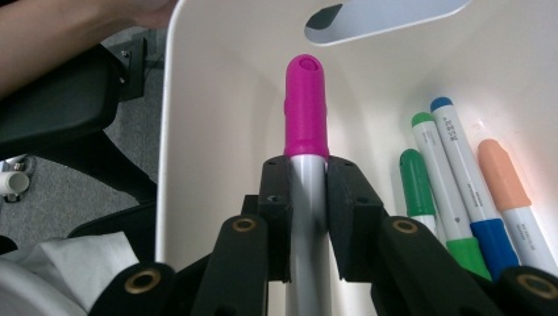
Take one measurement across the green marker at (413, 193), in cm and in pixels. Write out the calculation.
Physical span ≈ 1.6 cm
Endpoints: (404, 195), (430, 191)
Span in the image = √((430 − 404)² + (195 − 191)²) = 26 px
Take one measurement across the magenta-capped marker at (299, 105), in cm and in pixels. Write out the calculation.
Physical span ≈ 1.8 cm
Endpoints: (284, 105), (325, 105)
Span in the image = 325 − 284 = 41 px
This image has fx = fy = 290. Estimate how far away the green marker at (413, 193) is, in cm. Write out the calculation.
Distance from the camera = focal length × physical span ÷ span in the image = 290 × 1.6 ÷ 26 = 17.8 cm
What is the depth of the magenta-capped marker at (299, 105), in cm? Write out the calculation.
Distance from the camera = focal length × physical span ÷ span in the image = 290 × 1.8 ÷ 41 = 12.7 cm
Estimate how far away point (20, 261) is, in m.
0.323
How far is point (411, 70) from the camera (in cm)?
18.3
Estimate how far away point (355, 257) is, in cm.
7.7
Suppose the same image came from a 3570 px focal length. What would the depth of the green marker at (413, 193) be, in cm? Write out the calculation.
Distance from the camera = focal length × physical span ÷ span in the image = 3570 × 1.6 ÷ 26 = 219.7 cm
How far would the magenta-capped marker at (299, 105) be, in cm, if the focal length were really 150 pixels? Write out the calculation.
Distance from the camera = focal length × physical span ÷ span in the image = 150 × 1.8 ÷ 41 = 6.6 cm
